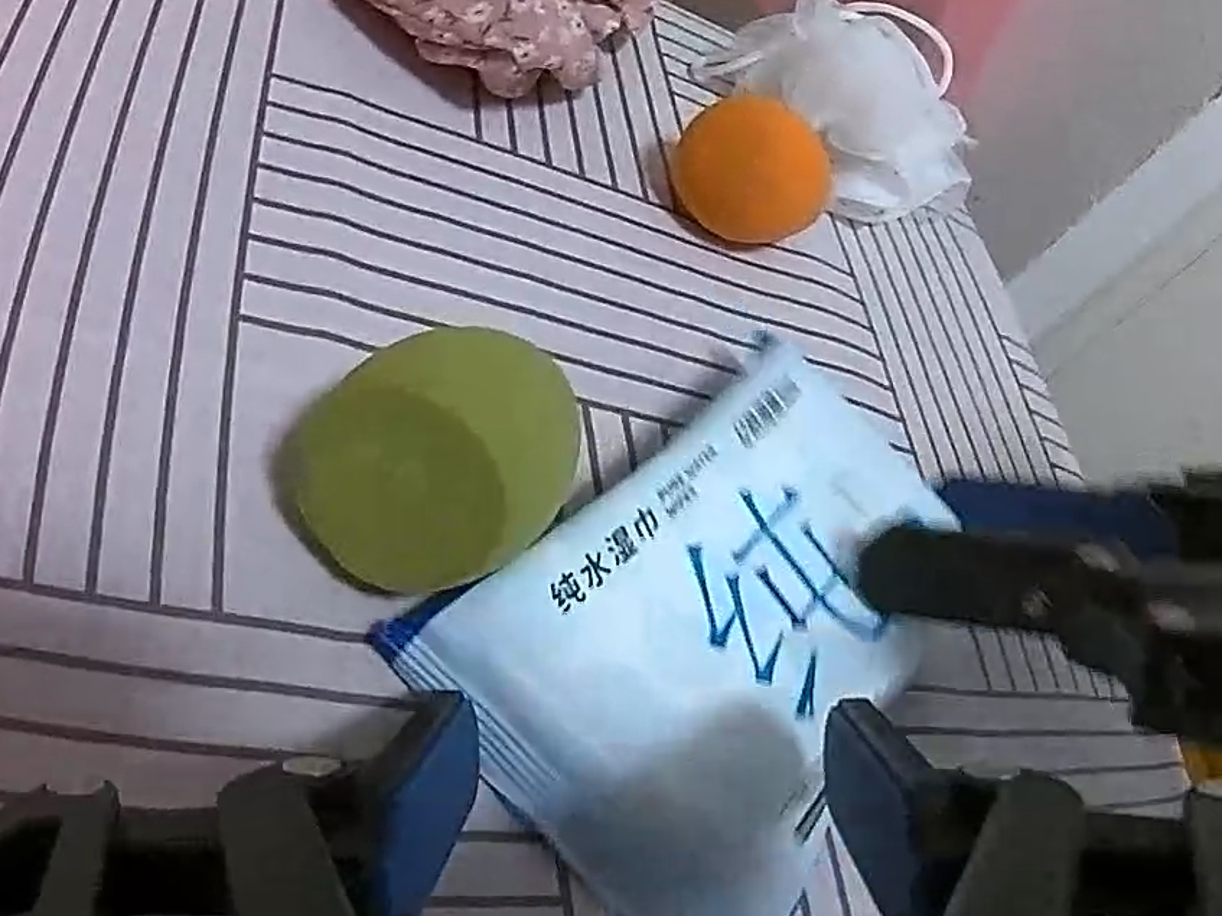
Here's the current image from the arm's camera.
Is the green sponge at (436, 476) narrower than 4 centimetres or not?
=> Nope.
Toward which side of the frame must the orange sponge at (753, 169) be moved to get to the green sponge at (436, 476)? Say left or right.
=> Left.
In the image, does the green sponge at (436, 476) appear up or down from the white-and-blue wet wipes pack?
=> Up.
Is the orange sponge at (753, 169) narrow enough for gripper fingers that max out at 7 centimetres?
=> Yep.
